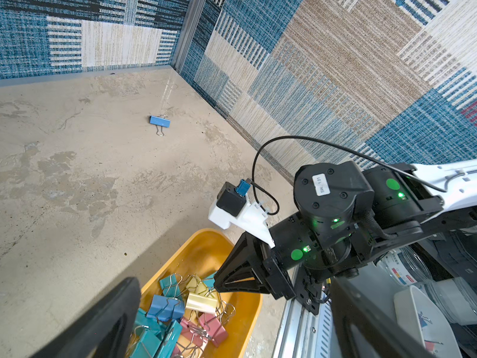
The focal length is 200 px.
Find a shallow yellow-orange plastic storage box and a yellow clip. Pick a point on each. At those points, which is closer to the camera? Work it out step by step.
Shallow yellow-orange plastic storage box: at (199, 257), depth ≈ 39.7 cm
Yellow clip: at (201, 303), depth ≈ 30.7 cm
Depths: 30.7 < 39.7
Closer: yellow clip
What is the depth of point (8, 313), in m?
0.238
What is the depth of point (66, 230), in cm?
31.1
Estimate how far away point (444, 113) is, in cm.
48.8
